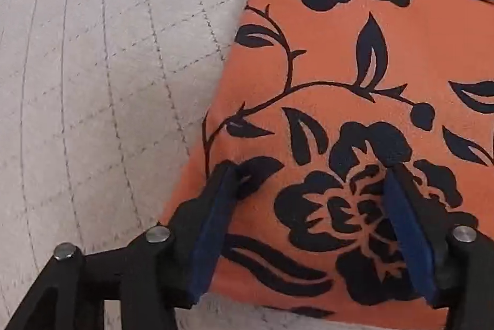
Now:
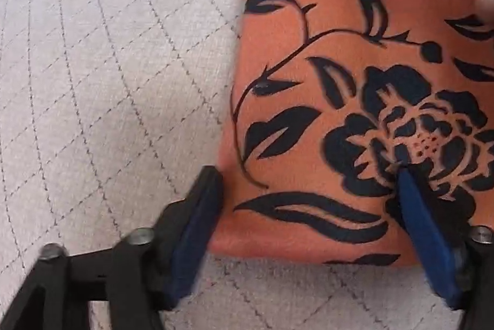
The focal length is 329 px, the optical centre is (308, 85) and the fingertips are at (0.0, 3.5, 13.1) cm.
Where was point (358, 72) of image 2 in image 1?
[332, 129]
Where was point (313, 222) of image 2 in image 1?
[255, 269]
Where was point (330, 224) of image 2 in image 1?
[269, 273]
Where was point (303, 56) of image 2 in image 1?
[280, 105]
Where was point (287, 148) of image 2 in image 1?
[247, 194]
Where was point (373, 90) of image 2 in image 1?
[347, 146]
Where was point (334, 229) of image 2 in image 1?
[272, 279]
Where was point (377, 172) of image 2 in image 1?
[332, 228]
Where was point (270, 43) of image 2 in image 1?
[252, 82]
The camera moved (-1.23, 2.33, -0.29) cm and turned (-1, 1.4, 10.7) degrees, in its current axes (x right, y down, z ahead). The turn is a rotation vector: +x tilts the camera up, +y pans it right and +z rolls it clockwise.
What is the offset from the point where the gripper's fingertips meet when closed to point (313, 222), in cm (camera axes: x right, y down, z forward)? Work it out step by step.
Same point in image 1: (255, 269)
Lens distortion: too large to triangulate
Estimated depth ~ 11.3 cm
Right of the camera ~ 0.2 cm
Down from the camera ~ 5.0 cm
From the fingertips = (right, down, depth) - fingertips = (0.2, 5.0, 11.3) - (0.0, 3.5, 13.1) = (0.2, 1.5, -1.8) cm
Between the fingers? maybe
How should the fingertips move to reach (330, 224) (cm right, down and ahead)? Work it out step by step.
Same point in image 1: (269, 273)
Lens distortion: too large to triangulate
Estimated depth ~ 11.2 cm
Right of the camera ~ 0.8 cm
Down from the camera ~ 5.1 cm
From the fingertips = (right, down, depth) - fingertips = (0.8, 5.1, 11.2) - (0.0, 3.5, 13.1) = (0.8, 1.6, -1.9) cm
Between the fingers? maybe
